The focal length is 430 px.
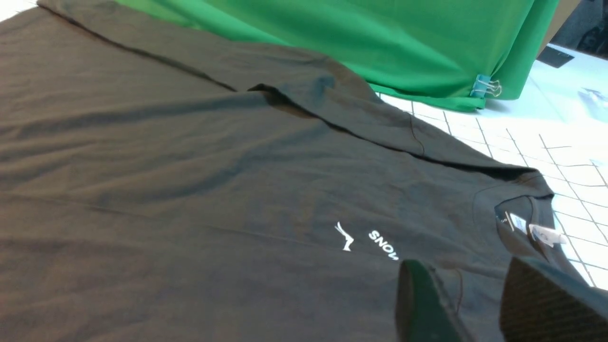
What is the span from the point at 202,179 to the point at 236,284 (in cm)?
11.6

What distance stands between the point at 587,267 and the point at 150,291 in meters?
0.377

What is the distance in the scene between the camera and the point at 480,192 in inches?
18.27

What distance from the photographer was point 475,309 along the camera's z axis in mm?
321

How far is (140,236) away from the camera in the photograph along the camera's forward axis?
0.985 feet

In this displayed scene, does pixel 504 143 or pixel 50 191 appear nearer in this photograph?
pixel 50 191

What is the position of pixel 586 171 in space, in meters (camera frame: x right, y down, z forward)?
(0.364, -0.009, 0.576)

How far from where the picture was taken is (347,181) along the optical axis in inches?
16.55

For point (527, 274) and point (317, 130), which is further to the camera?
point (317, 130)

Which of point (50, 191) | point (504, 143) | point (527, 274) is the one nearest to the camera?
point (527, 274)

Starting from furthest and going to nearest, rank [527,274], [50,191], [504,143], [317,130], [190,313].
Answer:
[504,143] → [317,130] → [50,191] → [190,313] → [527,274]

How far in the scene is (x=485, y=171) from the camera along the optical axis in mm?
509

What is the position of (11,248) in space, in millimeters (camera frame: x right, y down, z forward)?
(-186, 43, 267)

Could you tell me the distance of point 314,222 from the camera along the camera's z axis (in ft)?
1.177

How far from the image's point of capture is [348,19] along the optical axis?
61.1cm

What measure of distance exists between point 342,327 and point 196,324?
0.299ft

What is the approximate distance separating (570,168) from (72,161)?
578 mm

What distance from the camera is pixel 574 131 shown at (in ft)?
2.260

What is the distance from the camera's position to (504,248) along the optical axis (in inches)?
15.49

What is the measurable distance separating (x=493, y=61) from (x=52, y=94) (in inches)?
21.74

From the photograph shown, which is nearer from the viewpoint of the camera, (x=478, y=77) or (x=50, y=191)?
(x=50, y=191)

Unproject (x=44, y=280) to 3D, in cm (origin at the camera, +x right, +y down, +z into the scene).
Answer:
(-15.8, 6.0, 25.5)
